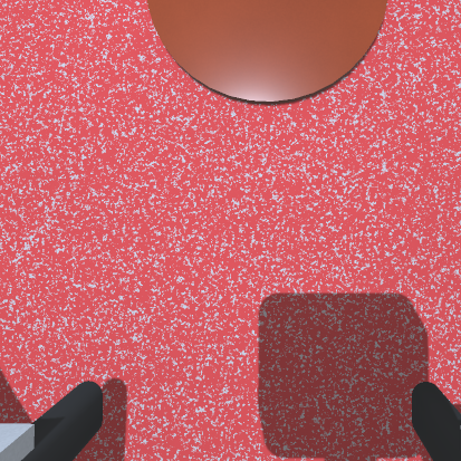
How far are the tips of the gripper jaws from the surface at (x=186, y=317)? Tell me briefly. About 1.8 inches straight-line.
